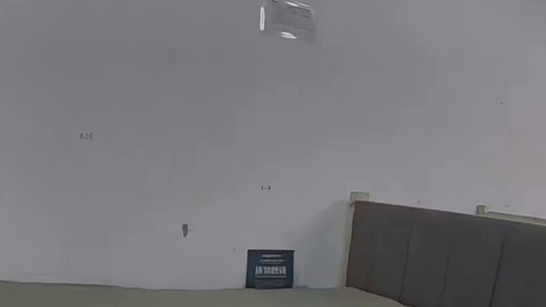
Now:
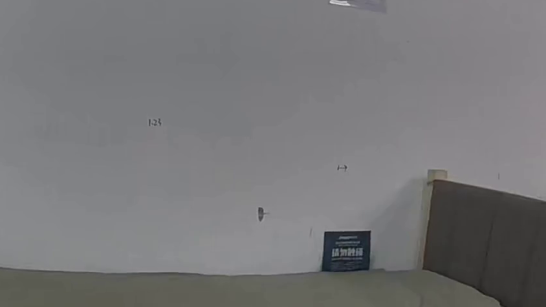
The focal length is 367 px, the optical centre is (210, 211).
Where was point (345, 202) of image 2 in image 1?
[268, 223]
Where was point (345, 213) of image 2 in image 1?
[269, 233]
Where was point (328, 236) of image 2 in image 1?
[252, 254]
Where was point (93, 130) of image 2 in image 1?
[27, 141]
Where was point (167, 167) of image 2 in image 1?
[96, 180]
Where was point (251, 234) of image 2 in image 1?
[175, 250]
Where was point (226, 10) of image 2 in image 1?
[163, 33]
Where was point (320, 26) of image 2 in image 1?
[251, 53]
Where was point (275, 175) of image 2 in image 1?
[200, 193]
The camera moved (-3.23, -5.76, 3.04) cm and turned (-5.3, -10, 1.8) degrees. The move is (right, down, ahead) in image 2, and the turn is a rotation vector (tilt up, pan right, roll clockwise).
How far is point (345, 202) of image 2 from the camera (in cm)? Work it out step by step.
In image 1: (268, 223)
Lens distortion: too large to triangulate
Depth ≈ 116.6 cm
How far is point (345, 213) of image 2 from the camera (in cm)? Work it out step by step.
In image 1: (269, 233)
Lens distortion: too large to triangulate
Depth ≈ 117.1 cm
